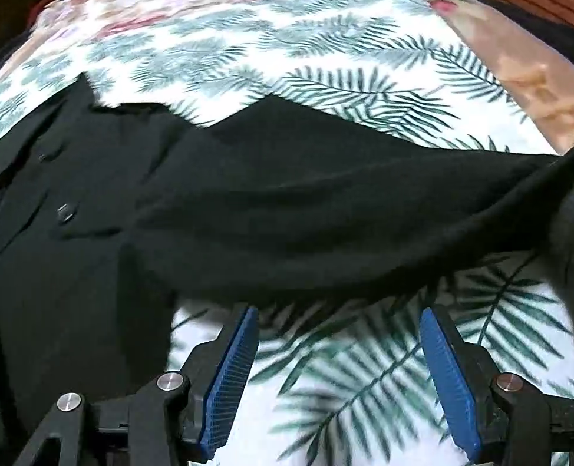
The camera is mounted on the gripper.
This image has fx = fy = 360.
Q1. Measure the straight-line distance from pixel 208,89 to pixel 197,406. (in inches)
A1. 11.3 in.

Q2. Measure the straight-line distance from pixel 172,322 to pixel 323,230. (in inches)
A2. 3.4 in.

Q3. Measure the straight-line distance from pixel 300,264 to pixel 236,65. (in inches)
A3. 9.7 in.

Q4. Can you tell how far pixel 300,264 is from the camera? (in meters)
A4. 0.159 m.

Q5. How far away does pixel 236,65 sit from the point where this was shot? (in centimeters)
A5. 32.6 cm.

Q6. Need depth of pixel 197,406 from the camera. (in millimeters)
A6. 72 mm.

